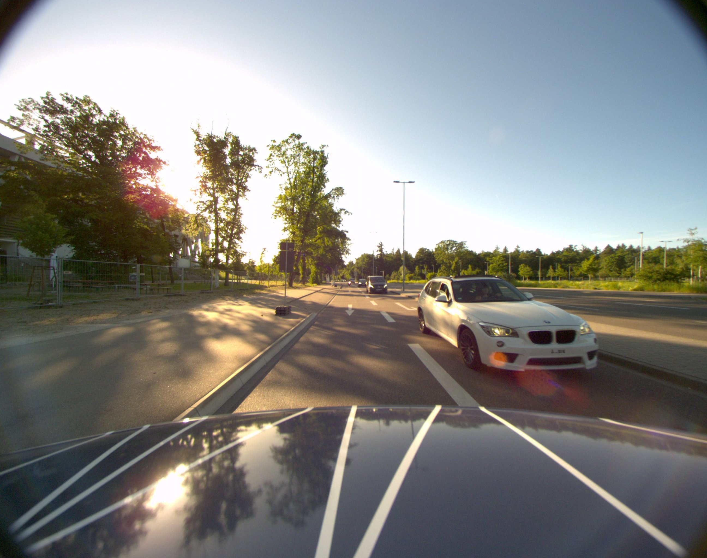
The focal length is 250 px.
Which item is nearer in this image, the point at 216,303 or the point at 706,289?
the point at 216,303

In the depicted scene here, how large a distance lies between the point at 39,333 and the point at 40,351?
7.15 feet

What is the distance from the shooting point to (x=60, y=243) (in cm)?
1356

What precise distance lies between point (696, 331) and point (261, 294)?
75.3ft

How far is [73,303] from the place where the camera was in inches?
487

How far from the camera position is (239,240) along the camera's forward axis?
110 ft

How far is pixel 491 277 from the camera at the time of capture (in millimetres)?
45257

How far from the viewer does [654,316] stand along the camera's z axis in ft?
30.7

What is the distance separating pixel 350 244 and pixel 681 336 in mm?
55365

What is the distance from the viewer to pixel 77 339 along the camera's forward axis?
6104 millimetres

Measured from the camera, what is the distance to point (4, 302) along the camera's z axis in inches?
481

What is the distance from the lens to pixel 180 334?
683 cm

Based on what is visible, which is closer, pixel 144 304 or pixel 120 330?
pixel 120 330

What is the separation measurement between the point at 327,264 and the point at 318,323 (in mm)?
55685

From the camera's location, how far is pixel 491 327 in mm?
4127

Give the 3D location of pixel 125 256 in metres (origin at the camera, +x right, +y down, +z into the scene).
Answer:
(-24.76, -2.69, 26.82)

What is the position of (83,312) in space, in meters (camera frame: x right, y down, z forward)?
(-10.69, 1.20, 9.77)

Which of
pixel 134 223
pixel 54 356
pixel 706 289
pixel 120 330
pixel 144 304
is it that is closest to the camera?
pixel 54 356

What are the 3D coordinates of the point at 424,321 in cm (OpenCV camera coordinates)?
(181, 104, 645)

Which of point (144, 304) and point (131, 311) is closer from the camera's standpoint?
point (131, 311)

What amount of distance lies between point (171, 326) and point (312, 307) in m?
7.76

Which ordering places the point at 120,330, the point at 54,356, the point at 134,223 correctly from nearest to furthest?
the point at 54,356
the point at 120,330
the point at 134,223

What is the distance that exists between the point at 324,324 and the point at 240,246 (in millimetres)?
28742
